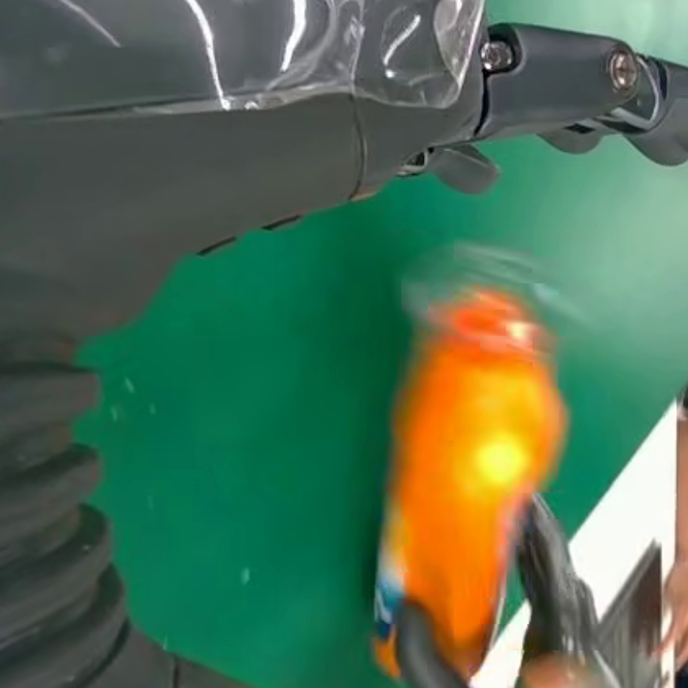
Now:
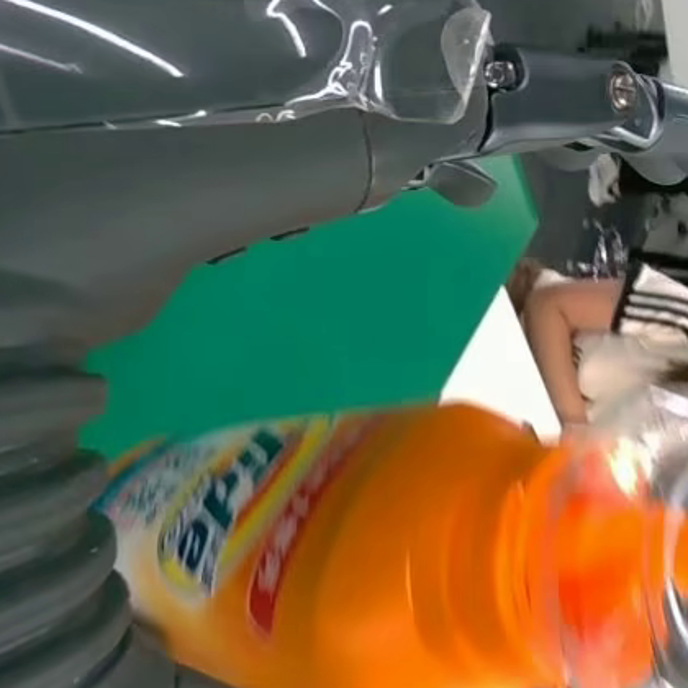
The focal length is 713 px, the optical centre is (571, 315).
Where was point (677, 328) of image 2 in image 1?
out of view
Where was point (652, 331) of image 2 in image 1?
out of view
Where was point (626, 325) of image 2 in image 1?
out of view
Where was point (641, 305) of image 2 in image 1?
out of view
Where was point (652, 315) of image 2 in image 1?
out of view
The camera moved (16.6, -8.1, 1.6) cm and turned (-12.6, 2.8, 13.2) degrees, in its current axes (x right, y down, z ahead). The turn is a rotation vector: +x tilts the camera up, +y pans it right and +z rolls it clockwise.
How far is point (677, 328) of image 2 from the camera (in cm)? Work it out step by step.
Same point in image 1: out of view, so can't triangulate
Depth ~ 101.0 cm
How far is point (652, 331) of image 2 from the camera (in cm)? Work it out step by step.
Same point in image 1: out of view, so can't triangulate
Depth ~ 101.5 cm
